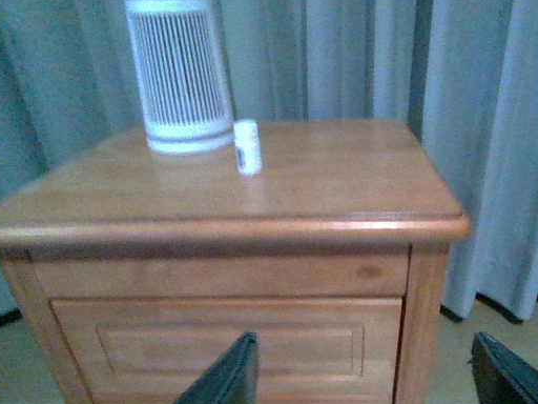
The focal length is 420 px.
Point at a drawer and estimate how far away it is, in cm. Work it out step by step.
Position in the image: (322, 345)
Endpoints: (70, 347), (396, 347)
Size in the image = 396 - 70 = 326 px
Physical size ≈ 38.2 cm
Depth = focal length * physical size / size in the image = 420 * 38.2 / 326 = 49.2 cm
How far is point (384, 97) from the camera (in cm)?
76.1
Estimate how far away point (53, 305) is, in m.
0.459
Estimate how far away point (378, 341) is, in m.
0.473
